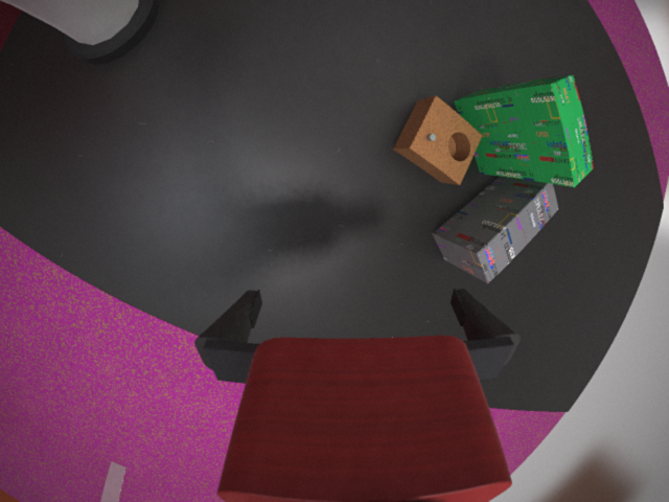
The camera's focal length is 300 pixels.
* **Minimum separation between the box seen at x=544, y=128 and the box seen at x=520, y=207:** 15 millimetres
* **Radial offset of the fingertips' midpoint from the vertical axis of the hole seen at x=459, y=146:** 152 millimetres
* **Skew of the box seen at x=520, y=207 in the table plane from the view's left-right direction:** 34 degrees
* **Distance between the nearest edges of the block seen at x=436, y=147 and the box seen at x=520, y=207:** 38 millimetres
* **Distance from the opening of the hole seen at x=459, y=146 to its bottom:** 22 millimetres
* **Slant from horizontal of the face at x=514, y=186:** 90 degrees
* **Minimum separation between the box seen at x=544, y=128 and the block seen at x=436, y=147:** 6 millimetres
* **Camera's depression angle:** 67 degrees
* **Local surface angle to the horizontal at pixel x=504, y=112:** 90 degrees
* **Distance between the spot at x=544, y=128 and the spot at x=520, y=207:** 79 millimetres
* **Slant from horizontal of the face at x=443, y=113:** 0 degrees
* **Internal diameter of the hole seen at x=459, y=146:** 26 millimetres
